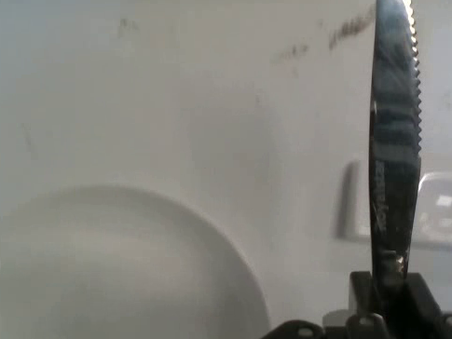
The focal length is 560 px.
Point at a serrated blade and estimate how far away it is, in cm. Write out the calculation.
Pixel: (394, 161)
Opposite edges: (370, 144), (418, 144)
Span in the image = 418 - 370 = 48 px
True span ≈ 1.4 cm
Depth = focal length × true span / span in the image = 560 × 1.4 / 48 = 16.3 cm
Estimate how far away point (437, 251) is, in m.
0.319
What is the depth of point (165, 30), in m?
0.308
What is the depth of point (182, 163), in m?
0.312
